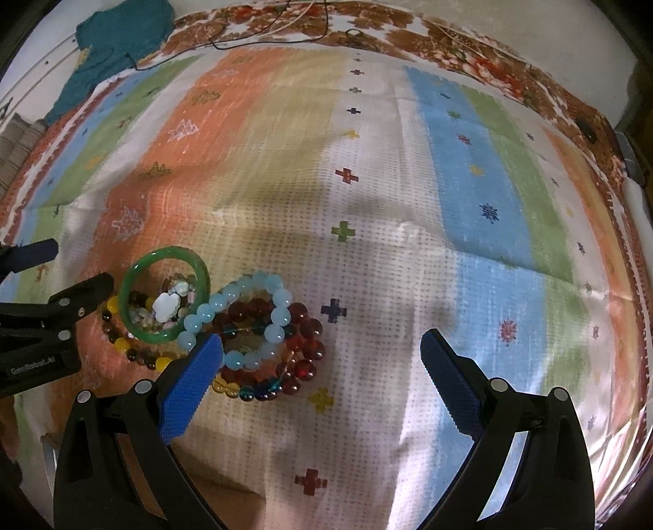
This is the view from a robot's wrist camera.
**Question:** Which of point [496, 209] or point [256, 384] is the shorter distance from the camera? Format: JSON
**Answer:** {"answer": "point [256, 384]"}

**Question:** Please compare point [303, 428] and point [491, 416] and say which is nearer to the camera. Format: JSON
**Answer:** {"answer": "point [491, 416]"}

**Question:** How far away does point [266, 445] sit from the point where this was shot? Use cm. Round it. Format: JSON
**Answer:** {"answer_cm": 12}

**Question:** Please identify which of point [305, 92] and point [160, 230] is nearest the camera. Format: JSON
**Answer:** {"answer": "point [160, 230]"}

